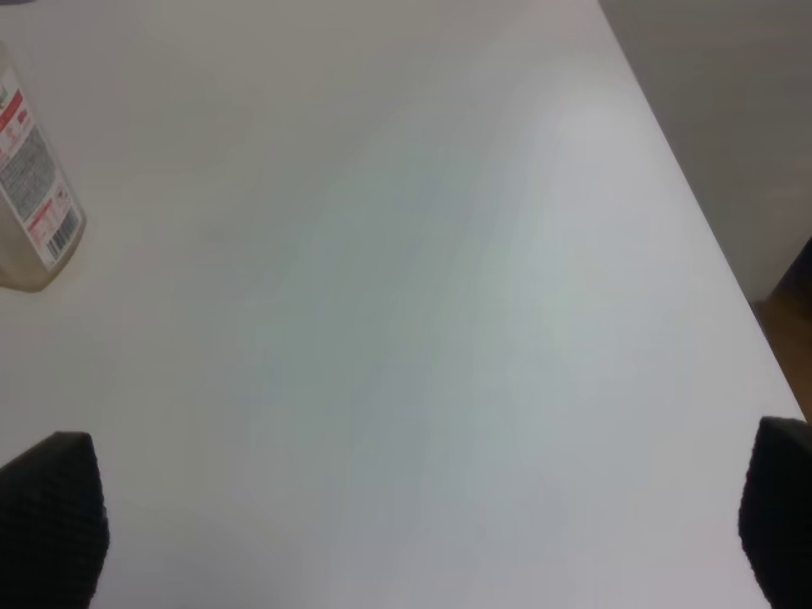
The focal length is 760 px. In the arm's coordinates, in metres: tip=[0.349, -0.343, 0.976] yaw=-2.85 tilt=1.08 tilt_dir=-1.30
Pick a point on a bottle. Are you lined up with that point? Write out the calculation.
Bottle: at (32, 190)
Going straight down, the gripper lands: below the image
Offset right in the image: about -0.184 m
Offset up in the image: about 0.238 m
Image right, in the arm's axes = (cos(yaw), sin(yaw)) = (cos(-2.85), sin(-2.85)) = (-0.958, -0.287)
Image up, in the arm's axes = (-sin(yaw), cos(yaw)) = (0.287, -0.958)
Move = offset right * image right + offset up * image up = -0.184 * (-0.958, -0.287) + 0.238 * (0.287, -0.958) = (0.245, -0.175) m
Target = tip + move = (0.349, -0.343) + (0.245, -0.175) = (0.594, -0.518) m
Length of the move = sqrt(0.245^2 + (-0.175)^2) = 0.301 m
Lined up (within 0.02 m)? 0.301 >= 0.02, so no
